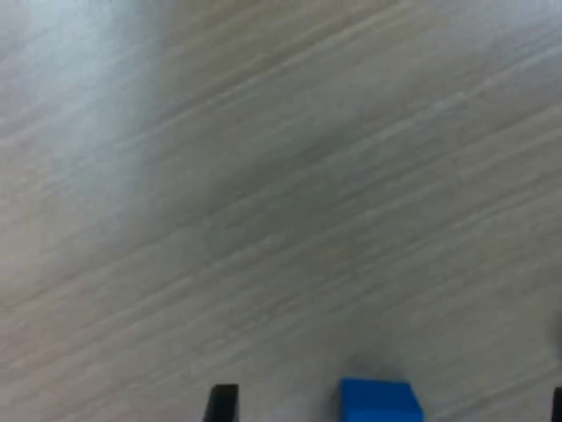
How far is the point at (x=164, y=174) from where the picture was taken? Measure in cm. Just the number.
19.6
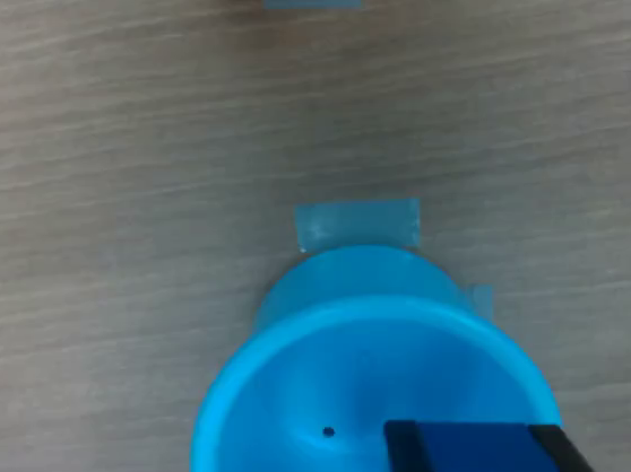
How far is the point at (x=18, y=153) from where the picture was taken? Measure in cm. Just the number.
23.8
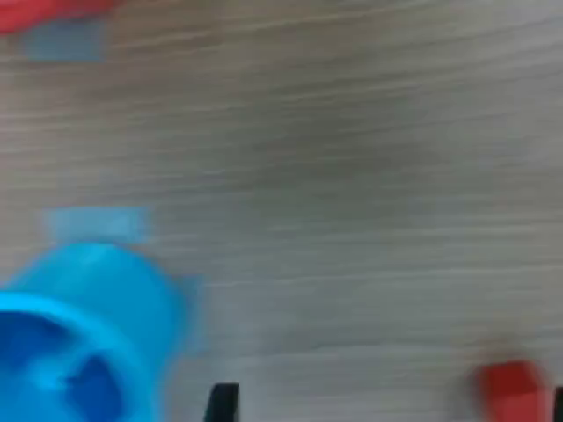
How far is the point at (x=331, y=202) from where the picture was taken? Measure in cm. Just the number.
24.7
